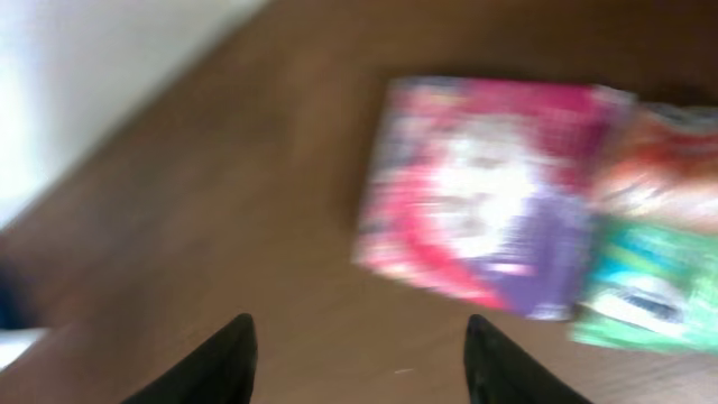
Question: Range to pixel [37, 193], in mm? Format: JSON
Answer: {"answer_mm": 387}

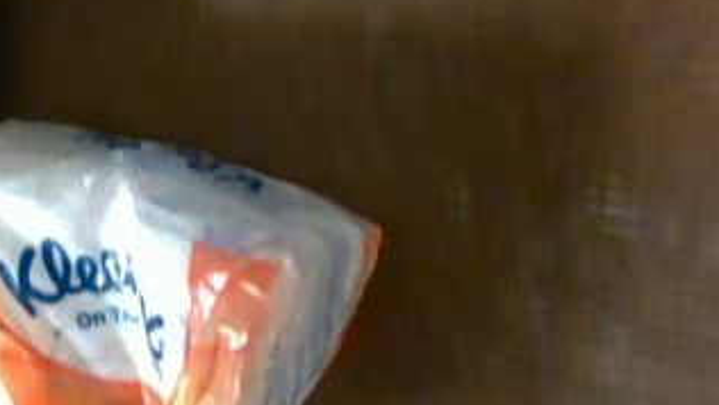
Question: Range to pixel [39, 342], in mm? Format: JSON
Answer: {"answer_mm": 80}

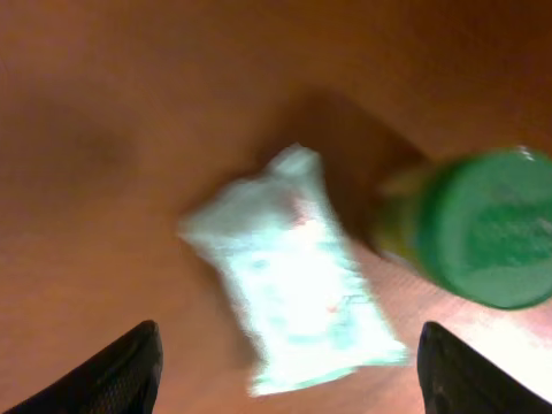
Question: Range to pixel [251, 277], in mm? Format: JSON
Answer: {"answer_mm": 188}

